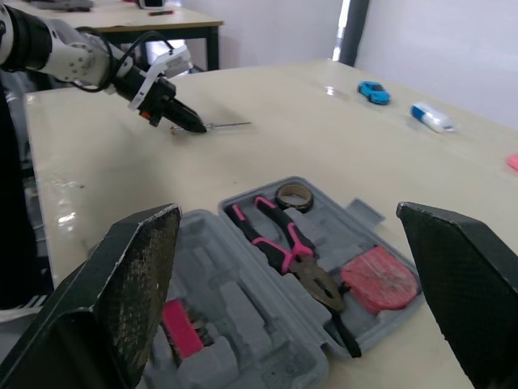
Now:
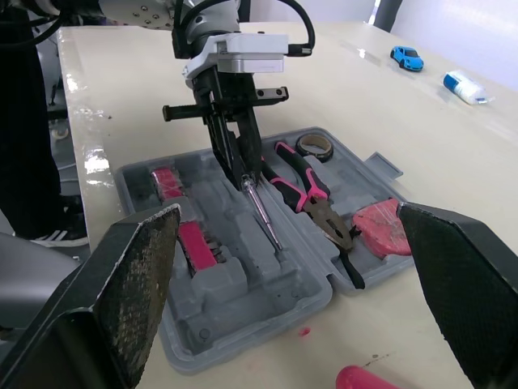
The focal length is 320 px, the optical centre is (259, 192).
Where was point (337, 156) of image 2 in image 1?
[317, 204]
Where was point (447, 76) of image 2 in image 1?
[413, 107]
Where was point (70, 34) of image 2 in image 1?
[39, 99]
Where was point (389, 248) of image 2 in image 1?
[381, 304]
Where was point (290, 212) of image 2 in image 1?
[275, 276]
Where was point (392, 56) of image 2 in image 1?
[359, 91]
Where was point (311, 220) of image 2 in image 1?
[298, 281]
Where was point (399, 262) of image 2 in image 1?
[393, 319]
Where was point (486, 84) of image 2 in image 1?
[451, 112]
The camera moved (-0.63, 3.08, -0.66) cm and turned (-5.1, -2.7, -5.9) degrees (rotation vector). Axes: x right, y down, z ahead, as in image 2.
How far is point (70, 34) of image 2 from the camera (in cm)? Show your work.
Same point in image 1: (39, 99)
Lens distortion: small
Without the rotation = (39, 99) rotated by (5.1, 2.7, 5.9) degrees = (66, 49)
Parallax in y = 49 - 34 = 15 px
Pixels from centre = 49 - 192 = -143 px
Depth = (focal length × move down - pixels from centre × move ahead) / parallax = (320 × 3.08 - (-143) × (-0.66)) / 15 = (985.6 - 94.38) / 15 = 891.22 / 15 = 59.4 cm
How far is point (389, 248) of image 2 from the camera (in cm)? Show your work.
Same point in image 1: (381, 304)
Lens distortion: small
Without the rotation = (381, 304) rotated by (5.1, 2.7, 5.9) degrees = (384, 287)
Parallax in y = 287 - 248 = 39 px
Pixels from centre = 287 - 192 = 95 px
Depth = (focal length × move down - pixels from centre × move ahead) / parallax = (320 × 3.08 - 95 × (-0.66)) / 39 = (985.6 - (-62.7)) / 39 = 1048.3 / 39 = 26.9 cm
